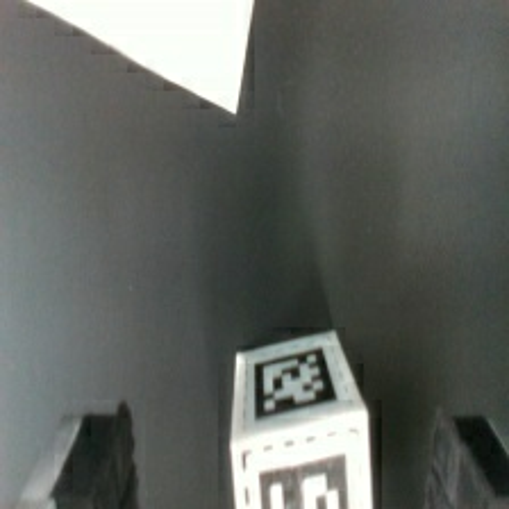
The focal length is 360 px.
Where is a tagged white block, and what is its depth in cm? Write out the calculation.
Position in the image: (301, 428)
Opposite edges: (234, 425), (367, 419)
Size in pixels = √((367 − 234)² + (425 − 419)²) = 133 px
Real size ≈ 3.1 cm
Depth = focal length × real size ÷ size in pixels = 360 × 3.1 ÷ 133 = 8.4 cm
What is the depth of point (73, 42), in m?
0.100
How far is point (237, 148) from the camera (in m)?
0.103
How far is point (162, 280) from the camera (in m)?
0.107
